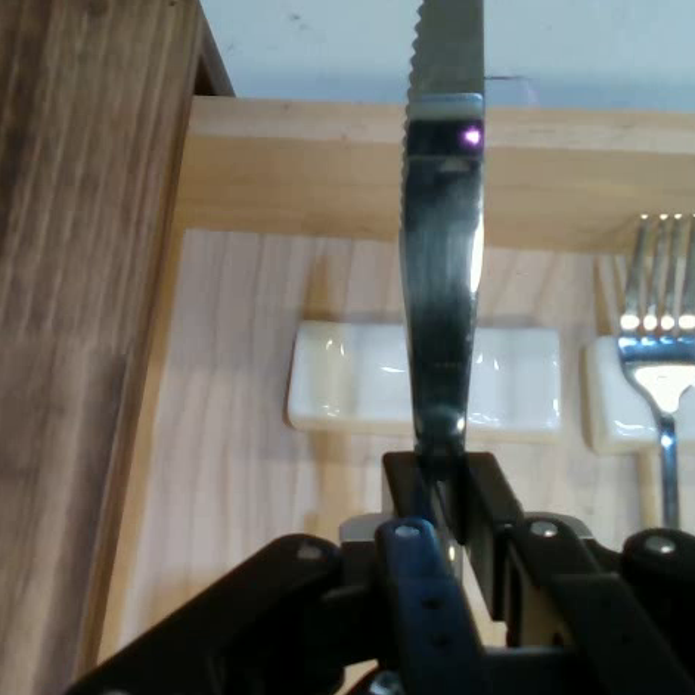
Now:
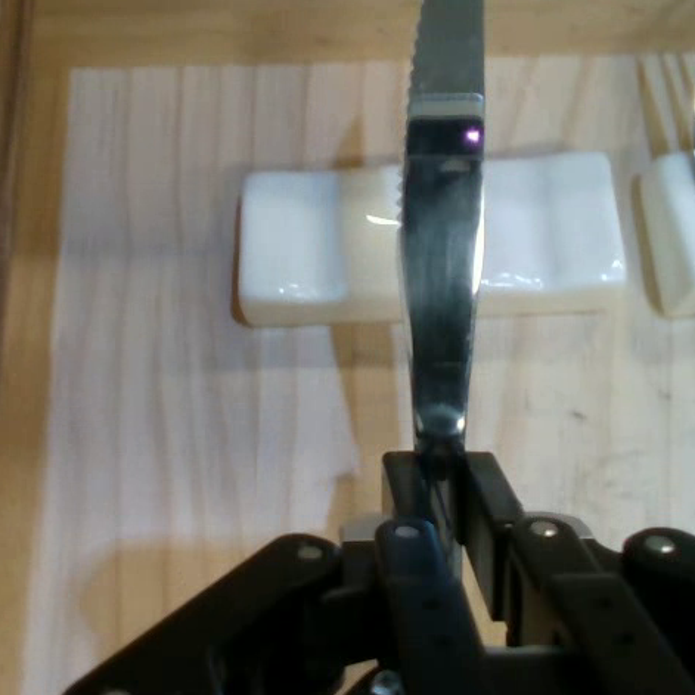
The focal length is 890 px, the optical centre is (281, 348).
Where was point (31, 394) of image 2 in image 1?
[136, 462]
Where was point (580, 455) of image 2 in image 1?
hidden
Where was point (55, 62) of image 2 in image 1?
[174, 224]
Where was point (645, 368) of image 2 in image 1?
[576, 488]
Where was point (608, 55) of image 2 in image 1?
[574, 253]
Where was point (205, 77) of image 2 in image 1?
[279, 242]
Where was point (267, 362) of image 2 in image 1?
[305, 456]
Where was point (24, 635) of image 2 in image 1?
[117, 633]
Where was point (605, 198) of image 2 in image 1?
[553, 365]
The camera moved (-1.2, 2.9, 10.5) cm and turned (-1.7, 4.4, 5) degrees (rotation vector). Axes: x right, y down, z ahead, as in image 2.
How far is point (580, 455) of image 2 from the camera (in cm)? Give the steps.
Same point in image 1: hidden, so can't triangulate
Depth ≈ 25.1 cm
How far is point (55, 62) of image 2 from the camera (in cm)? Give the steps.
Same point in image 1: (174, 224)
Lens distortion: small
Corrected for the turn = (174, 224) rotated by (1.7, -4.4, -5) degrees = (92, 208)
Shift in y = 208 - 62 = 146 px
Pixels from centre = 208 - 348 = -140 px
Depth = (focal length * move down - pixels from centre * move ahead) / shift = (890 * 2.9 - (-140) * 10.5) / 146 = (2581 - (-1470)) / 146 = 4051 / 146 = 27.7 cm
